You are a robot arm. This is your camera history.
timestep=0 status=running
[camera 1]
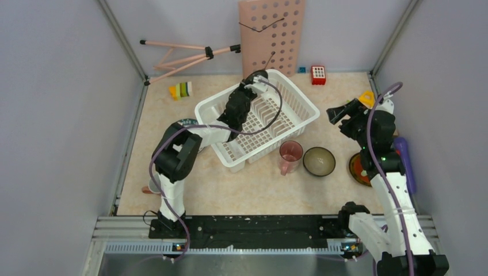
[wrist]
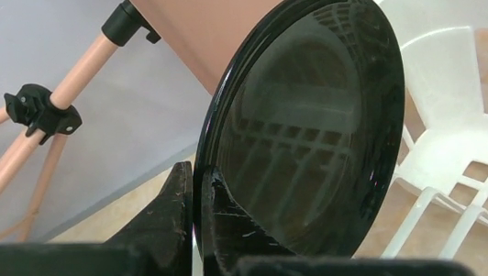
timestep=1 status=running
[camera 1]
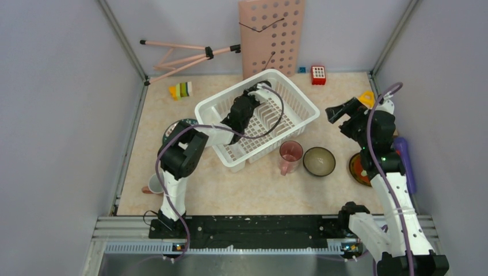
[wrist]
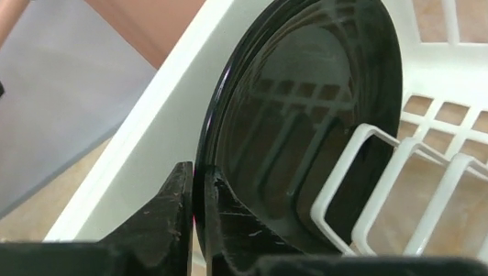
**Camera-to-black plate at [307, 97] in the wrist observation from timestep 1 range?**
I'd say 18.9cm.

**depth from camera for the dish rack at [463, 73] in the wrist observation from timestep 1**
25.3cm from the camera.

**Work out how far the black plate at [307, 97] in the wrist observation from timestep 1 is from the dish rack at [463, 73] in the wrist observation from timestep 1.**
They're about 12.2cm apart.

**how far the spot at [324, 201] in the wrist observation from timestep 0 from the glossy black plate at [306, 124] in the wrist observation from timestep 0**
Best guess: 4.5cm.

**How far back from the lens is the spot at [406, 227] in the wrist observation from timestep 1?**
It's roughly 23.2cm from the lens.

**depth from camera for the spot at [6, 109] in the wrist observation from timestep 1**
It's 39.1cm away.

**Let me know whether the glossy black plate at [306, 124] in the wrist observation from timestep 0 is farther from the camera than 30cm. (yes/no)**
No

